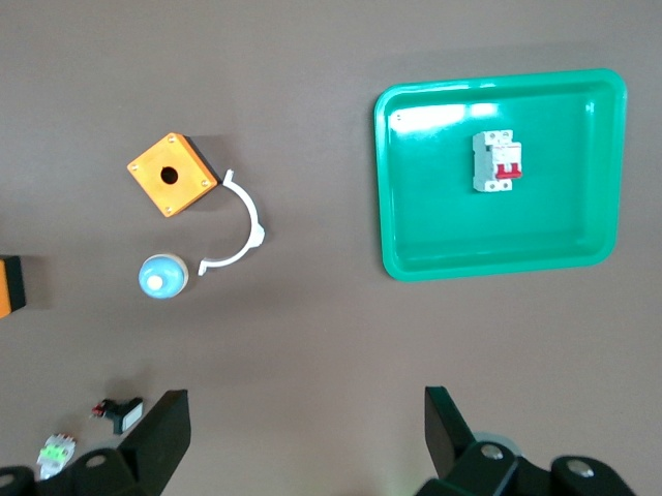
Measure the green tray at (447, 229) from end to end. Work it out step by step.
Real size: about 32.9 cm
Opposite edges: (379, 184), (620, 166)
Size in pixels = sqrt((620 - 379)^2 + (184 - 166)^2) = 242 px
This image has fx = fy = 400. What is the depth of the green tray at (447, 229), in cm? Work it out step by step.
Depth = focal length * real size / size in pixels = 400 * 32.9 / 242 = 54.4 cm
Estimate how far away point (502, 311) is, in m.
0.61
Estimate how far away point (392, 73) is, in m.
0.53
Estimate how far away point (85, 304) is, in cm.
58.0
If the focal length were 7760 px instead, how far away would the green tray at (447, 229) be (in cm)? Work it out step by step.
Depth = focal length * real size / size in pixels = 7760 * 32.9 / 242 = 1055.0 cm
